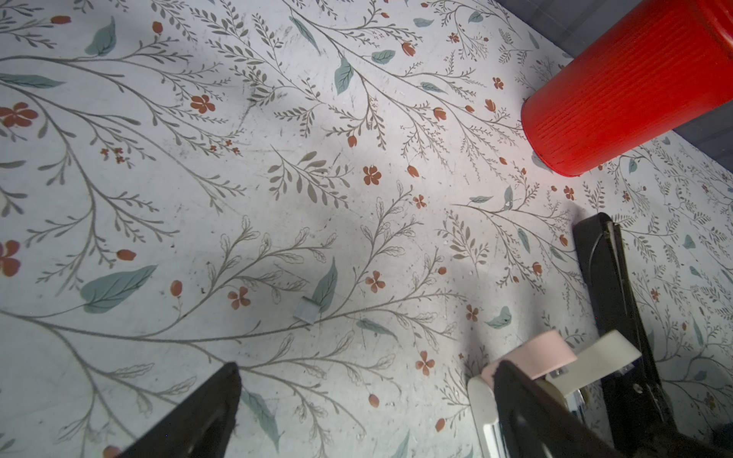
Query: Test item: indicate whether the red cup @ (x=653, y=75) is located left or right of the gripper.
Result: Right, that's it.
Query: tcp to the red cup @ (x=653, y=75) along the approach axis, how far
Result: Approximately 6.4 in.
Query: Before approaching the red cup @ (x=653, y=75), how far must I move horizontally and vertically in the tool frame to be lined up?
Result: Go 8.8 in to the right and 3.9 in up.
